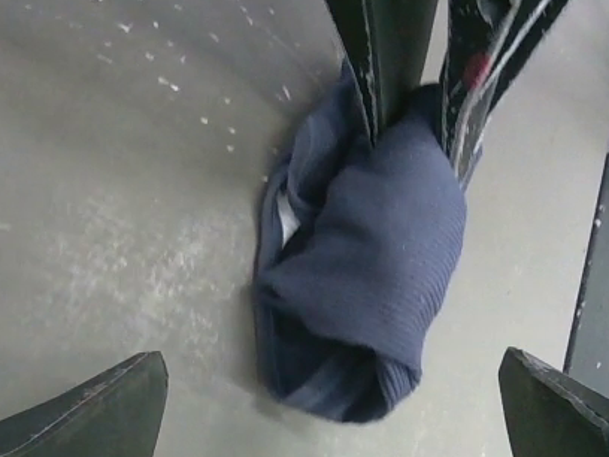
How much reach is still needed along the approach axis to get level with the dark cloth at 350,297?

1.1 inches

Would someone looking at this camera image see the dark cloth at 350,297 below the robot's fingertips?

no

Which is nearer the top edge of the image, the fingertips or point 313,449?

the fingertips

